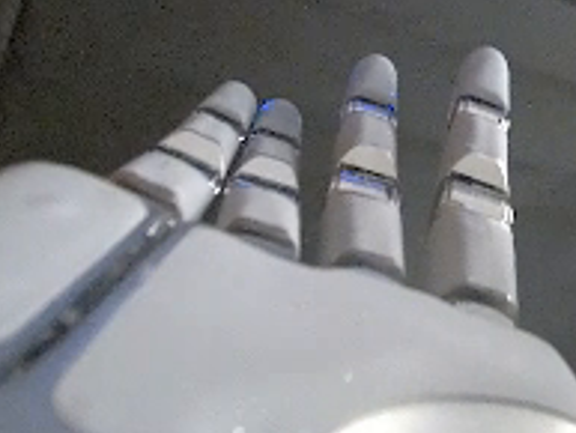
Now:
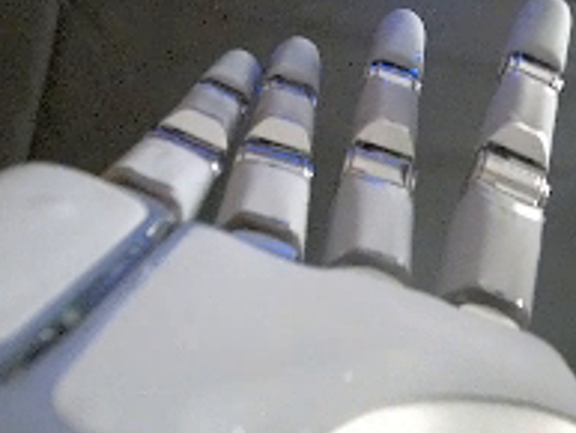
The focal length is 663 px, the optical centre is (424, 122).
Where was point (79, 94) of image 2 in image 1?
[50, 36]
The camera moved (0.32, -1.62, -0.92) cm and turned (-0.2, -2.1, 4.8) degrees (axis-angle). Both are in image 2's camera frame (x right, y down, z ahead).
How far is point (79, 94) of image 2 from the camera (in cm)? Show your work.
Match in image 1: (50, 36)
Lens distortion: small, but non-square pixels can throw off triangulation
Estimated depth: about 49.4 cm
